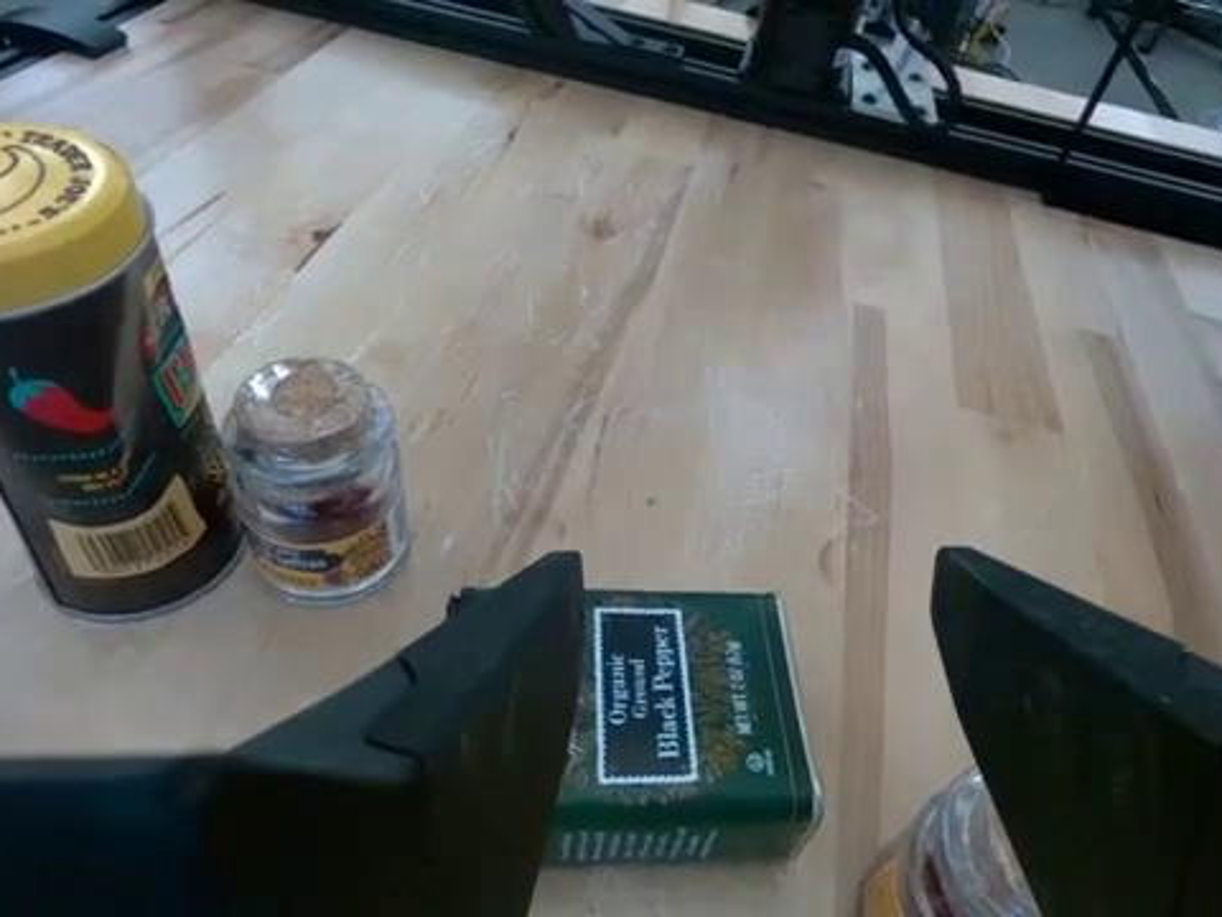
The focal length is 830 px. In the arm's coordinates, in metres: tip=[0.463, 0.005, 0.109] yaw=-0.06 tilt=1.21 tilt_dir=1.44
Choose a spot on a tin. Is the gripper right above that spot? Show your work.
Tin: at (686, 719)
Spot straight below the gripper: (641, 907)
Error right in the picture ≈ 0.004 m
Error up in the picture ≈ 0.027 m
Picture right, in the arm's axes = (cos(yaw), sin(yaw)) = (cos(-0.06), sin(-0.06)) = (0.998, -0.060)
Picture up, in the arm's axes = (-sin(yaw), cos(yaw)) = (0.060, 0.998)
Move = error right · picture right + error up · picture up = 0.004 · (0.998, -0.060) + 0.027 · (0.060, 0.998) = (0.006, 0.027) m
New position = tip + move = (0.463, 0.005) + (0.006, 0.027) = (0.469, 0.032) m
Distance to move = √(0.006² + 0.027²) = 0.028 m
Lined up (within 0.02 m)? 0.028 ≥ 0.02, so no
